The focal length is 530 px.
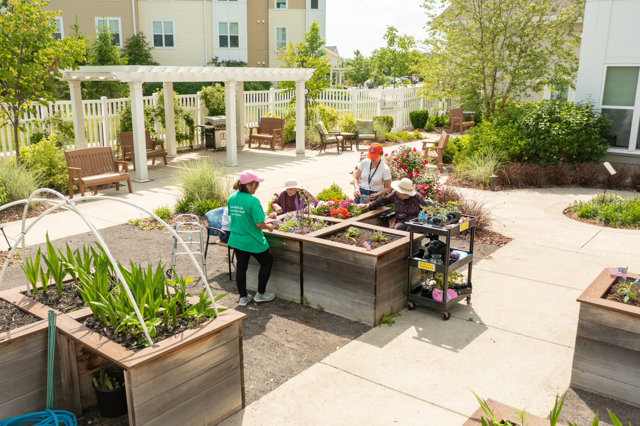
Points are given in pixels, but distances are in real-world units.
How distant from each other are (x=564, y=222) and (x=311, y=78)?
42.2 feet

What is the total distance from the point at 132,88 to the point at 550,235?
9.64 meters

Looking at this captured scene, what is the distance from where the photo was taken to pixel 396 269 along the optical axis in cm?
598

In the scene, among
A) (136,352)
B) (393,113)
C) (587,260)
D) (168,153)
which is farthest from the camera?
(393,113)

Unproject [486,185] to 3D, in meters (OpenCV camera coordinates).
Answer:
(3.87, -0.63, 12.50)

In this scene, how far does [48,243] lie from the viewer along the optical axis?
14.6 feet

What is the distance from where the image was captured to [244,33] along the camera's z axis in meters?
31.7

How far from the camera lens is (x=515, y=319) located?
19.4 ft

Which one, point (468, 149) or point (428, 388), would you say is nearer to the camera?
point (428, 388)

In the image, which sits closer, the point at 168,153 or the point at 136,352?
the point at 136,352

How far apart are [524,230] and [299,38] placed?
86.6ft

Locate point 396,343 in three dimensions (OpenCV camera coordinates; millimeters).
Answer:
(767, 1309, 5352)

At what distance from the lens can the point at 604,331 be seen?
4392 millimetres

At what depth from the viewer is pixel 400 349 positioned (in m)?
5.23

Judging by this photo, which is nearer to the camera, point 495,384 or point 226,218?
point 495,384

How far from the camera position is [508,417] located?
300 centimetres

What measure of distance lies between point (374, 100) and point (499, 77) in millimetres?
6093

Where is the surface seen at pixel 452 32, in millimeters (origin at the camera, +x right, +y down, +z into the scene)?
(4043, -5518, 16491)

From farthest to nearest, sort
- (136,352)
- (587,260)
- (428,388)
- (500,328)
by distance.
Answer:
1. (587,260)
2. (500,328)
3. (428,388)
4. (136,352)

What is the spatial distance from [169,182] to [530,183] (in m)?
8.69

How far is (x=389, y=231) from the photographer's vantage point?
639 cm

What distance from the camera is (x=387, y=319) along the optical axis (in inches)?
229

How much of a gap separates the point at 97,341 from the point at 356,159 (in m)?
13.6
